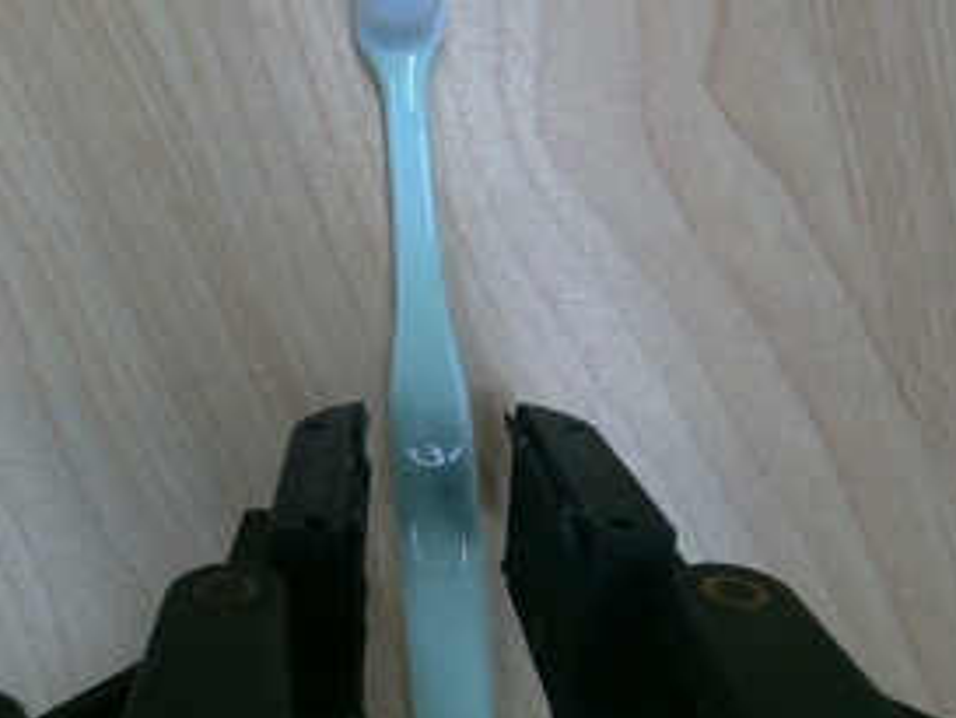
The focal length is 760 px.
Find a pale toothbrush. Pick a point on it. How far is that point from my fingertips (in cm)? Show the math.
Where the fingertips would meet: at (433, 464), depth: about 11.2 cm
Pale toothbrush: at (428, 457), depth: about 11.5 cm
Ahead = object depth - fingertip depth = 11.5 - 11.2 = 0.3 cm
Right of the fingertips: about 0.0 cm
Down from the fingertips: about -0.1 cm
Distance = sqrt(ahead^2 + right^2 + down^2) = sqrt(0.3^2 + 0.0^2 + (-0.1)^2) = 0.3 cm
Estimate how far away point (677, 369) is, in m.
0.116
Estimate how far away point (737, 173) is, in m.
0.111
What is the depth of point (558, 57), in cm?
10.8
